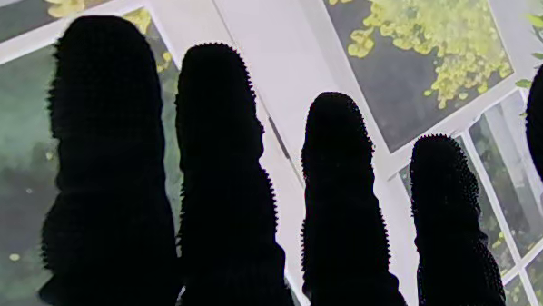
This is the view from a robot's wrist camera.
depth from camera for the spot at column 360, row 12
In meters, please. 0.43 meters.
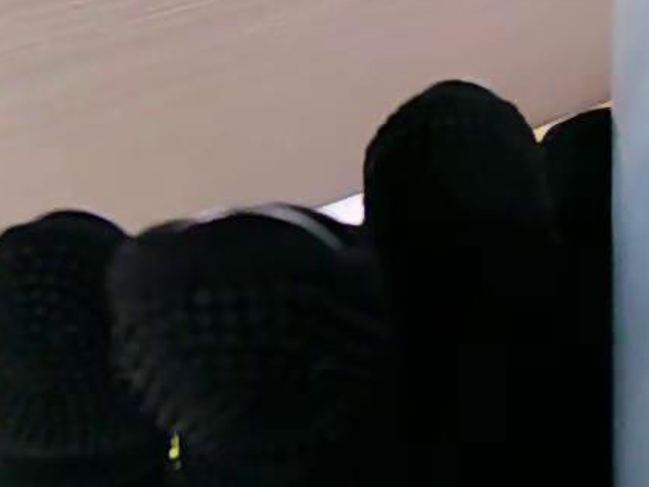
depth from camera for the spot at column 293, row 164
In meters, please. 0.42 meters.
